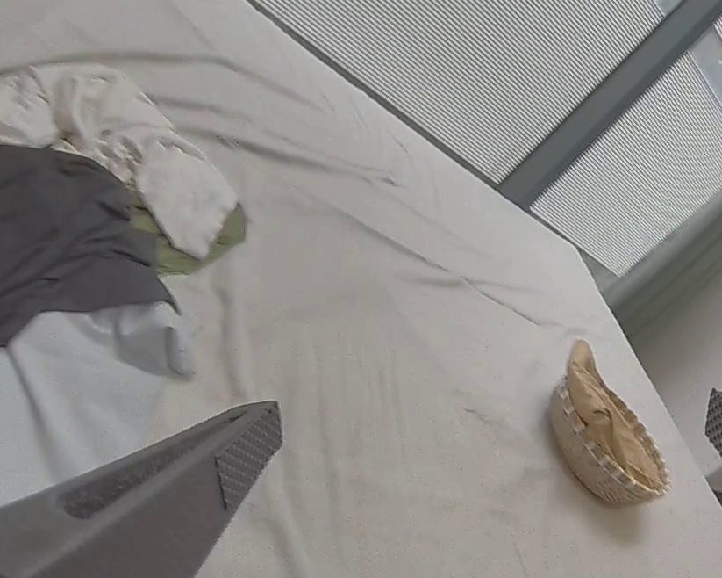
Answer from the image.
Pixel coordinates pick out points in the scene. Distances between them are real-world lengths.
distance from the point at x=518, y=97 to the point at x=162, y=167 is roughly 52 inches
From the camera, the point at x=518, y=97 is more distant than the point at x=161, y=337 by 40 inches.
Of the point at x=543, y=421 and the point at x=301, y=318, nearest the camera position is the point at x=301, y=318.
The range from the camera to the point at x=162, y=167 is 20 inches.
The camera is separated from the point at x=393, y=408 by 23 inches.
The picture puts the point at x=110, y=55 at a depth of 23 inches.
